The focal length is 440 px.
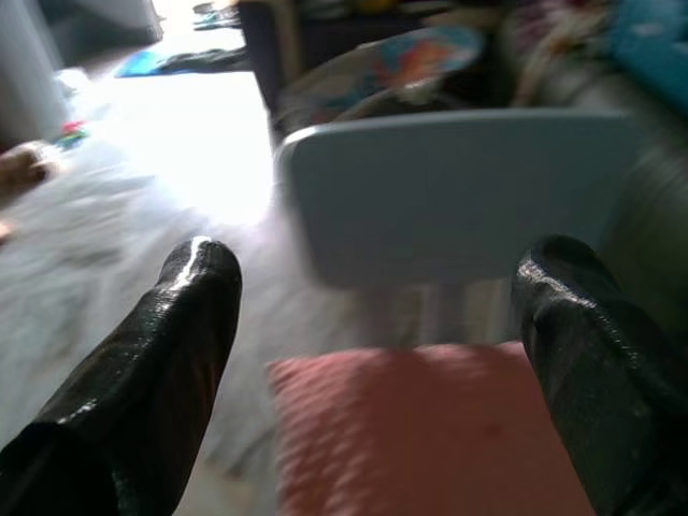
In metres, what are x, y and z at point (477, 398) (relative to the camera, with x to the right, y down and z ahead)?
(0.133, 0.147, 0.449)

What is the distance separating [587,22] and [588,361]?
1.318 m

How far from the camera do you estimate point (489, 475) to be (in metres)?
0.402

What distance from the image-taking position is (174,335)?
2.75 inches

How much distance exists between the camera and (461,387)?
0.459 meters

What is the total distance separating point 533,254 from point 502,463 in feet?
1.238

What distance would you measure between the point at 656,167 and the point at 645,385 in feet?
3.083

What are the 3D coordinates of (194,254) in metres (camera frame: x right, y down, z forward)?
(-0.034, 0.000, 0.096)

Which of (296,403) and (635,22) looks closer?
(296,403)

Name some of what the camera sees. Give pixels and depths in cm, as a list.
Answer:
- pillow (430, 430): 42.7 cm

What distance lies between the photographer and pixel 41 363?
3.283 feet

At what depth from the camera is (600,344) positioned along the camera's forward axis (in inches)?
2.73

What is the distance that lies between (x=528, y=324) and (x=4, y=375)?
1.230 m

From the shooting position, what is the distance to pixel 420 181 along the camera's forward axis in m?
0.447

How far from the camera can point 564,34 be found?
1.134m

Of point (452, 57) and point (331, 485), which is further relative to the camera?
point (452, 57)

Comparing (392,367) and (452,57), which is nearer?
(392,367)

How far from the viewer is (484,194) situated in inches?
18.14
